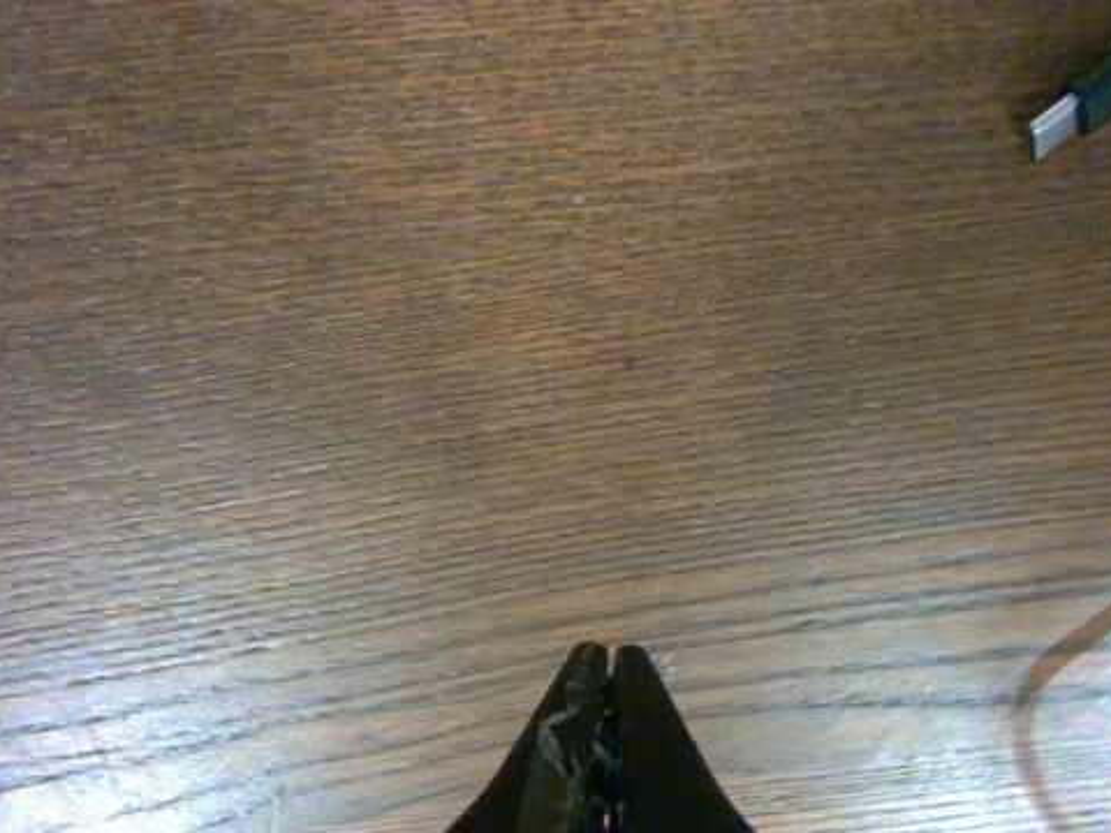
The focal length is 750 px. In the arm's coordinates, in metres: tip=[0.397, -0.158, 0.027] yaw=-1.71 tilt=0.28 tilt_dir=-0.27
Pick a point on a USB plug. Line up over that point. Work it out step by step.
USB plug: at (1086, 105)
Spot straight below the gripper: (612, 578)
Offset right in the image ~ 0.070 m
Offset up in the image ~ 0.077 m
Image right, in the arm's axes = (cos(yaw), sin(yaw)) = (cos(-1.71), sin(-1.71)) = (-0.139, -0.990)
Image up, in the arm's axes = (-sin(yaw), cos(yaw)) = (0.990, -0.139)
Move = offset right * image right + offset up * image up = 0.070 * (-0.139, -0.990) + 0.077 * (0.990, -0.139) = (0.066, -0.080) m
New position = tip + move = (0.397, -0.158) + (0.066, -0.080) = (0.463, -0.238) m
Distance to move = sqrt(0.066**2 + (-0.080)**2) = 0.104 m
Lined up before the move (within 0.02 m)? 0.104 >= 0.02, so no
